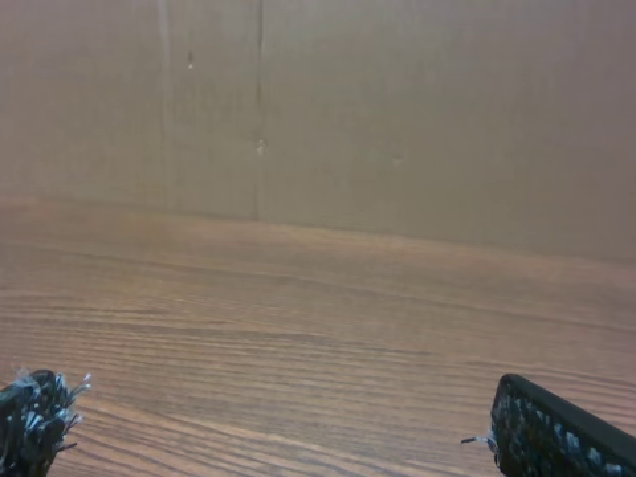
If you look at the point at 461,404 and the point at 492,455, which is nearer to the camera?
the point at 492,455

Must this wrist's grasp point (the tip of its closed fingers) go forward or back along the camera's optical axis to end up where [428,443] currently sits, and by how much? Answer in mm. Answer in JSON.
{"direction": "forward", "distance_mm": 216}

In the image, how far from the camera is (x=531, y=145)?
56.4 centimetres

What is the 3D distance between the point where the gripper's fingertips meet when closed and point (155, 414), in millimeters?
263

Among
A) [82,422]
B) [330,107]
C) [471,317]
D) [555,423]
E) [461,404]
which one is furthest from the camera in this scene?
[330,107]

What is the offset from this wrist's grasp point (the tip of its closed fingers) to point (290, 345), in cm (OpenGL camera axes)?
(-1.8, -6.4, -30.2)

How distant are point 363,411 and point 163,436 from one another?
148 millimetres

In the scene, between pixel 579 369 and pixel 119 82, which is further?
pixel 119 82

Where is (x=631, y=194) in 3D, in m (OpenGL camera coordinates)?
(0.395, 0.056, -0.571)

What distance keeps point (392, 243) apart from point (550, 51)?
296 mm

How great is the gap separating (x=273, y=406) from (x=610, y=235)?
0.512 metres

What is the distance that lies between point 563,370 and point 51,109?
744 millimetres

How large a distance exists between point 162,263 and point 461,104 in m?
0.425

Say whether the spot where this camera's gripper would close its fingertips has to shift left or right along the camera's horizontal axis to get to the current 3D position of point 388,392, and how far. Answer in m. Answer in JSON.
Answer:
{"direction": "right", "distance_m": 0.064}

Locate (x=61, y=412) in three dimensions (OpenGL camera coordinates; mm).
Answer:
(-55, -38, -88)

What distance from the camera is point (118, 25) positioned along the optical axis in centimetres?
57.4

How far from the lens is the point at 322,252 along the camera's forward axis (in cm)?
57.0

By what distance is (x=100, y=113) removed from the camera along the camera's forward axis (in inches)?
24.58

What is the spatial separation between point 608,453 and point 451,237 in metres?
0.575

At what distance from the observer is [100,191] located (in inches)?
26.51

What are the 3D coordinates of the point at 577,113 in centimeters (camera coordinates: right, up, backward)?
(31.4, 15.2, -54.3)

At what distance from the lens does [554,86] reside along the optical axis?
0.535 metres

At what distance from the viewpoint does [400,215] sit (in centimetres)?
62.1

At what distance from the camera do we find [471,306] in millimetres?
474

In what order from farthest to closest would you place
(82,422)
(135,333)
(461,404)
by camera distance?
(135,333), (461,404), (82,422)

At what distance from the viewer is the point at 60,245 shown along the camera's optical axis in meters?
0.539

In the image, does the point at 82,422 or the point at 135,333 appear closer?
the point at 82,422
